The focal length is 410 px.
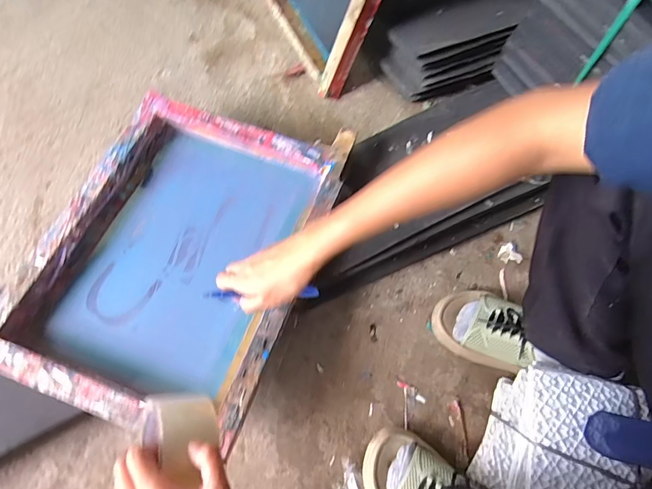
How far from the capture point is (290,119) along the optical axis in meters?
0.784

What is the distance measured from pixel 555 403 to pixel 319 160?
0.447m

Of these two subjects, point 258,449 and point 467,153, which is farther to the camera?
point 258,449

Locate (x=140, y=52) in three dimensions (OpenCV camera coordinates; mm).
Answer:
(-379, -393, 834)

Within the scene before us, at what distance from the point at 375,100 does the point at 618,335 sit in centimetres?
57.3

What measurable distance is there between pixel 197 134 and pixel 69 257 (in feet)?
0.870

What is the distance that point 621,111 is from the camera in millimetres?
233

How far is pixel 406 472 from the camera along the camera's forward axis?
1.668 feet

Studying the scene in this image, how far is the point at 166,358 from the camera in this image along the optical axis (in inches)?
21.41

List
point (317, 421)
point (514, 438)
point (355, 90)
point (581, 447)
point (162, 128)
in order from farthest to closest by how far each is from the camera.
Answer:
point (355, 90), point (162, 128), point (317, 421), point (514, 438), point (581, 447)

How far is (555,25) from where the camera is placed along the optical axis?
619mm

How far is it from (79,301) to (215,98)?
46.8cm

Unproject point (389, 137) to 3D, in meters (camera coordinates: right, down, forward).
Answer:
(0.107, -0.181, 0.694)

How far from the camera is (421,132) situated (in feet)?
2.314

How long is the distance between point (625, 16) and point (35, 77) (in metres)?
0.997

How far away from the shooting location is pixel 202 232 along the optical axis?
2.048 ft

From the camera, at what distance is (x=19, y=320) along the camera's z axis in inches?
20.68

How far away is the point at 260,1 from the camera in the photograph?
2.948ft

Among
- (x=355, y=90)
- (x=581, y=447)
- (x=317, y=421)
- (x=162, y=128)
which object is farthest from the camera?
(x=355, y=90)

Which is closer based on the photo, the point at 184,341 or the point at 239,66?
the point at 184,341

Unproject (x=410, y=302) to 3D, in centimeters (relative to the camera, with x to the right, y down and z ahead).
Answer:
(13.2, 9.2, 64.3)

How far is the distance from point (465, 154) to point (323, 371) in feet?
1.313
